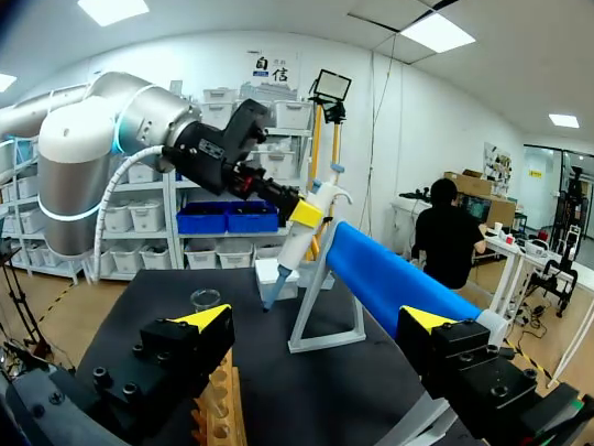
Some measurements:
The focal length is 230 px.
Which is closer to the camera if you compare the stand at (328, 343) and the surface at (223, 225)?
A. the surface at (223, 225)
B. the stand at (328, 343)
B

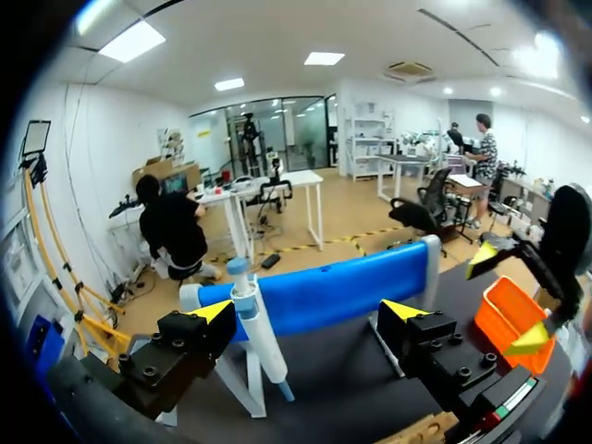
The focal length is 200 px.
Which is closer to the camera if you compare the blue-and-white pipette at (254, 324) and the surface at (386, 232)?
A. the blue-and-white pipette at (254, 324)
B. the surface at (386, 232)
A

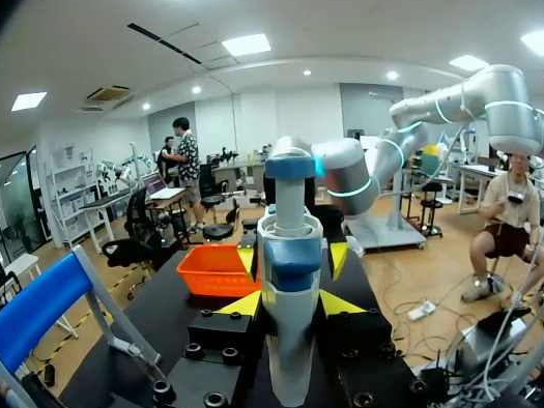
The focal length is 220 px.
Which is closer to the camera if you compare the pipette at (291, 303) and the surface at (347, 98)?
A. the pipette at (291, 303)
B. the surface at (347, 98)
A

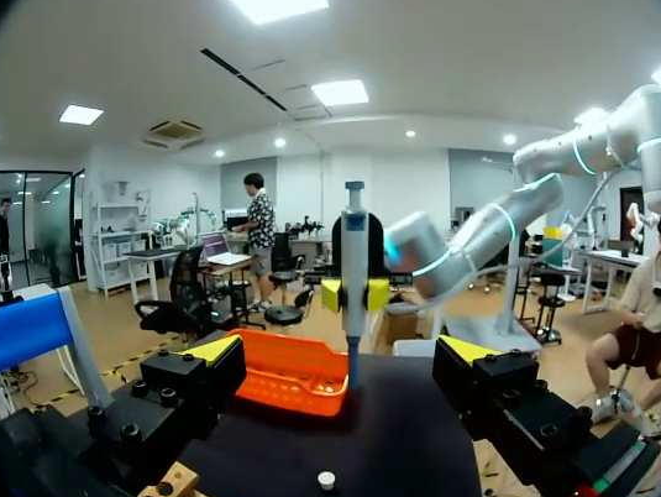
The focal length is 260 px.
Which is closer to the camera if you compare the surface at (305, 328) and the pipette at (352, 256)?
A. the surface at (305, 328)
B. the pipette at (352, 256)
B

